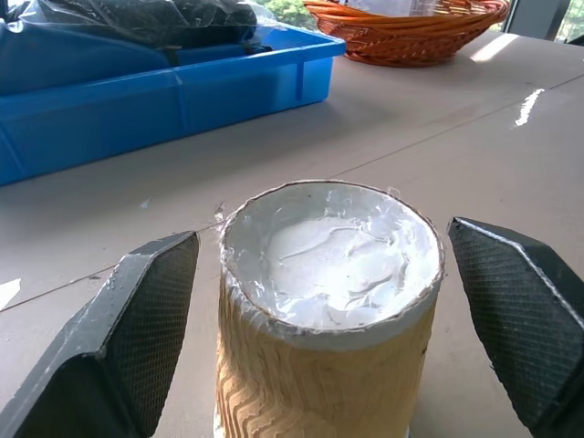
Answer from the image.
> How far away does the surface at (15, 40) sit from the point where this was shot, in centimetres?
It's roughly 20.3 cm from the lens.
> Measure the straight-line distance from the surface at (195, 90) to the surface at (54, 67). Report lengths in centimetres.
Around 9.4 cm, point to point.
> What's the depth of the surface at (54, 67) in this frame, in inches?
I'd estimate 8.8 in.
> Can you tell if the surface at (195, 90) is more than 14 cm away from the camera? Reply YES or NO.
YES
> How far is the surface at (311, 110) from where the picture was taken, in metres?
Roughly 0.361 m.
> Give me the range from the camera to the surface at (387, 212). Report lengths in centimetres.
It's about 8.4 cm away.
